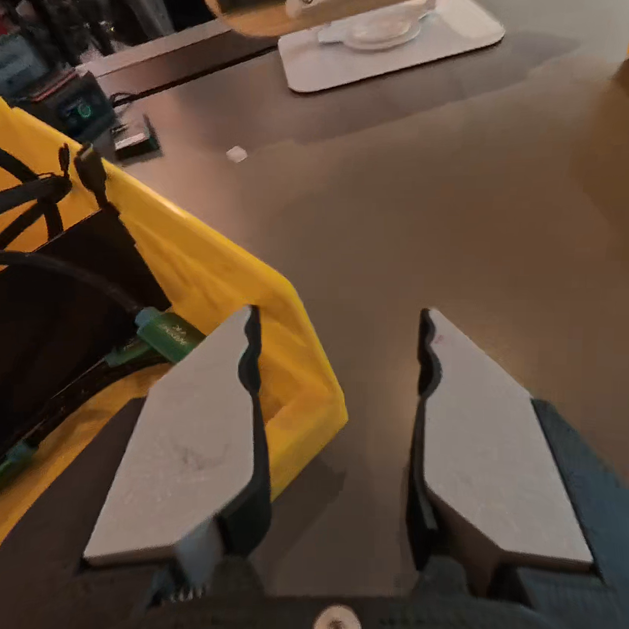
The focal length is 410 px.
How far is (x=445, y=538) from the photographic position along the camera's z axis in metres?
0.065

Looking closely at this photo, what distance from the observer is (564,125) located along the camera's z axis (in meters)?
0.318

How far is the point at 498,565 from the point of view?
57 mm

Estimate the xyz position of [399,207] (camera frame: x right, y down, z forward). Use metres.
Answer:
(0.064, -0.076, 0.299)

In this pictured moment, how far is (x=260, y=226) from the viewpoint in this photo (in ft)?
1.047

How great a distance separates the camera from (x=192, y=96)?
19.19 inches

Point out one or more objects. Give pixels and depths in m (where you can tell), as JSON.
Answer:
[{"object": "yellow bin", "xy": [222, 261], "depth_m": 0.149}, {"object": "HDMI cables", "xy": [6, 258]}]

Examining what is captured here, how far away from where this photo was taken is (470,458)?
73 mm

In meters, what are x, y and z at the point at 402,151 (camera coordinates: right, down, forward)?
(0.075, -0.131, 0.341)

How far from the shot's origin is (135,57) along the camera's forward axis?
603mm

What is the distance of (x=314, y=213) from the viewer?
31.6 centimetres
